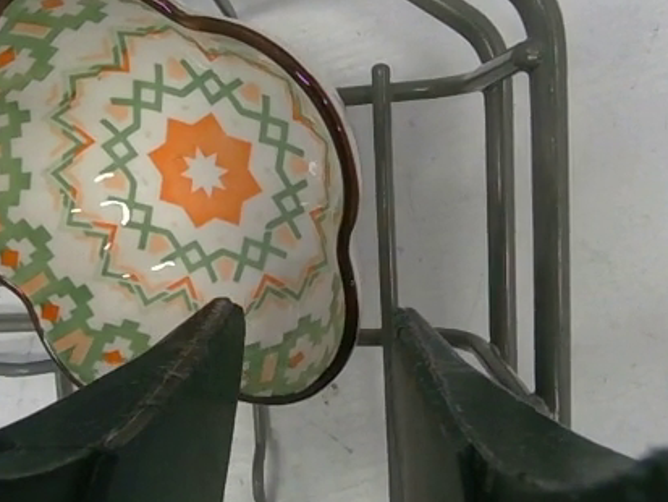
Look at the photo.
depth check: the point at x=20, y=363 beyond the point at x=41, y=85?
yes
Looking at this photo, what's the depth of the point at x=93, y=67, in cm?
13.7
Let me know the depth of the point at x=322, y=282. Answer in cm.
15.0
Which is nearest the camera out of the point at x=31, y=88 and the point at x=629, y=97?
point at x=31, y=88
Tell me the distance between the camera and the point at x=295, y=360. Answer in cm.
15.3
